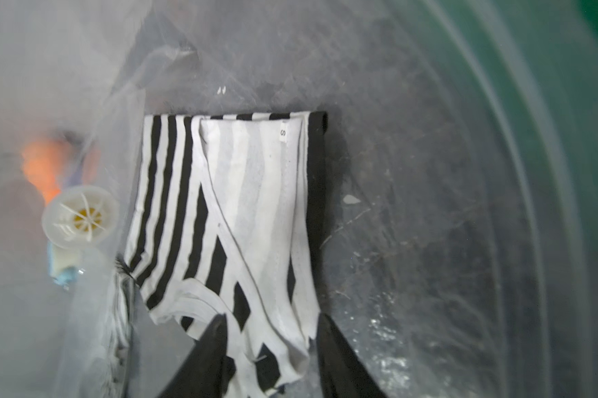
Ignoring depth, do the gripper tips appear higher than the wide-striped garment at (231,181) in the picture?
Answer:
No.
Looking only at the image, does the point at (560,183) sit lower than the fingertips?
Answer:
No.
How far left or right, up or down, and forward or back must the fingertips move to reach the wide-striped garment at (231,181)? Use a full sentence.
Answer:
Using the gripper's own axes, the move from the fingertips to the wide-striped garment is 1.4 inches left, 0.7 inches up and 3.7 inches forward.
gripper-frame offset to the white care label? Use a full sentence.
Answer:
To bring the fingertips to the white care label, the gripper must move 0.1 inches right, 2.4 inches up and 3.2 inches forward.
